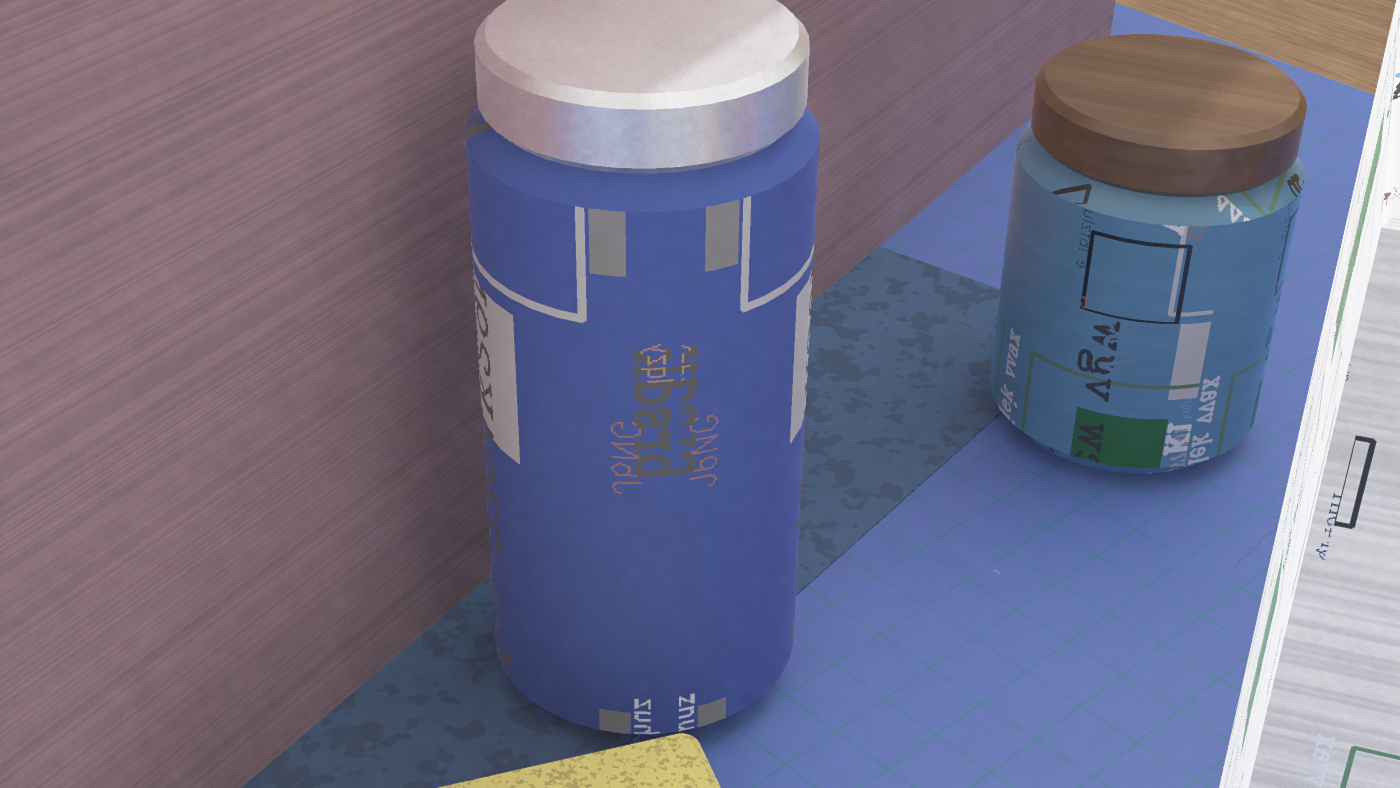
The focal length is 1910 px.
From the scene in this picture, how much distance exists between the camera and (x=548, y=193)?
0.331m

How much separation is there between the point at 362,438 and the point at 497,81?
0.298 ft

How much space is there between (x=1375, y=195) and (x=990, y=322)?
1.197 feet

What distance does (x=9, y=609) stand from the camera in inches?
12.52

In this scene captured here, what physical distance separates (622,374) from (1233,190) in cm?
17.0

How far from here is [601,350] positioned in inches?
13.55

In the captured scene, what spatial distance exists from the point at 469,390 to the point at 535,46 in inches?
3.99

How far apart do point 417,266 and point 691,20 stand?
0.079 meters

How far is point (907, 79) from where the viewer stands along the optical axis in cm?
56.2

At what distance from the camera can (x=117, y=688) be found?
347 millimetres

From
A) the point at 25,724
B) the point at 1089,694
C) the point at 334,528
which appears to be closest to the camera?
the point at 25,724

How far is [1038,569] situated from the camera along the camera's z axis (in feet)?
1.484

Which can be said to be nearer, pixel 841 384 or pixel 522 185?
pixel 522 185

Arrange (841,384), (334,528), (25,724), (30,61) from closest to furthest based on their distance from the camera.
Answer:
(30,61) < (25,724) < (334,528) < (841,384)

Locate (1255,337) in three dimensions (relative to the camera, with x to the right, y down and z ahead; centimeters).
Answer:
(13.5, -1.4, 46.6)

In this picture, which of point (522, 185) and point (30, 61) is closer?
point (30, 61)

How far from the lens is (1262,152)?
0.436 meters

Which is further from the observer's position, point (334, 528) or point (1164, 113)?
point (1164, 113)

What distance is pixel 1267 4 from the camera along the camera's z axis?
2.663m

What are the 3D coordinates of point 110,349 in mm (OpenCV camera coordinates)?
(-98, -7, 319)

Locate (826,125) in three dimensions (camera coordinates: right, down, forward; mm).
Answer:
(35, -74, 525)

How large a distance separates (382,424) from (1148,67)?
8.14 inches

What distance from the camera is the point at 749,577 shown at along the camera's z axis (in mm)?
383
